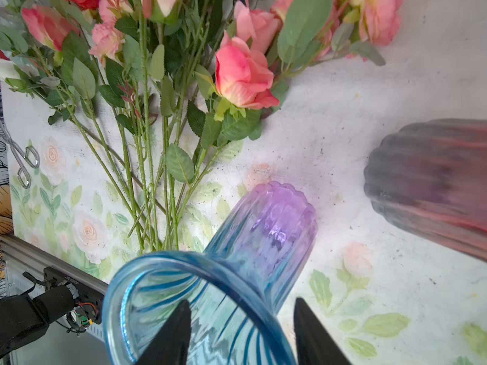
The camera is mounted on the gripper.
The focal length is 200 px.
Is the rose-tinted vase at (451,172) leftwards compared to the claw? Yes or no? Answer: no
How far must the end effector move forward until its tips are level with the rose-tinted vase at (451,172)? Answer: approximately 0.06 m
